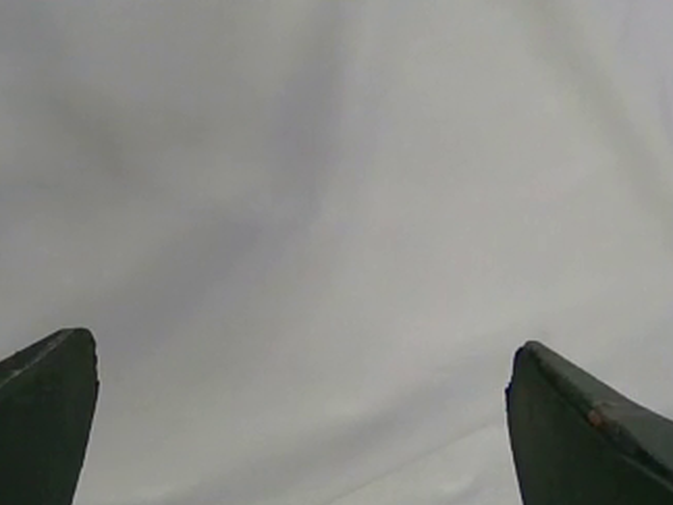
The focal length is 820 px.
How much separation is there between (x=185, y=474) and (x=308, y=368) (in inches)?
2.11

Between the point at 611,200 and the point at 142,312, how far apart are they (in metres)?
0.175

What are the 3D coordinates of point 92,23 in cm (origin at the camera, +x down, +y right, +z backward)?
(-5.7, -6.1, -20.4)

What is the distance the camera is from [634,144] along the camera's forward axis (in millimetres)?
298

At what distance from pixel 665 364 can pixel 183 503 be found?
0.215m

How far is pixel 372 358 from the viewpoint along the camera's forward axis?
28.4cm

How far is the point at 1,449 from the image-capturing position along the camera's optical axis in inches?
4.18

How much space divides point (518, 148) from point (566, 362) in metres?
0.157

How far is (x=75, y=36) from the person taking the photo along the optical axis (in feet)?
0.666

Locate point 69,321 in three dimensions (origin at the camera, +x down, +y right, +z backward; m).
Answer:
(0.019, -0.076, -0.231)

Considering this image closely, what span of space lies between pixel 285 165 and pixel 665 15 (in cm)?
14.5

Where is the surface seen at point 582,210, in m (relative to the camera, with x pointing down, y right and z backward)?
(-0.015, 0.090, -0.299)

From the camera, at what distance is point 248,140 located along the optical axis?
0.233 m

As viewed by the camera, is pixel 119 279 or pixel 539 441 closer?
pixel 539 441

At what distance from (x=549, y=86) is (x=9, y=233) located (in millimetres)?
174

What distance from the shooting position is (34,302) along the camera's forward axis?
8.84 inches

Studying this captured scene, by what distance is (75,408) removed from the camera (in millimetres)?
138

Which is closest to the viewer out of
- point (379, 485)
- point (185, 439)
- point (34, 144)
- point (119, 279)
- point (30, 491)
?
point (30, 491)

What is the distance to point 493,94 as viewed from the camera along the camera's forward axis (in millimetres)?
263

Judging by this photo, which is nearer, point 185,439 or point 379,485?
point 185,439

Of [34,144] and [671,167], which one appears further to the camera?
[671,167]

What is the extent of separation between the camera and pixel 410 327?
285mm

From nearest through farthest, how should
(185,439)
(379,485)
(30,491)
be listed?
(30,491) < (185,439) < (379,485)
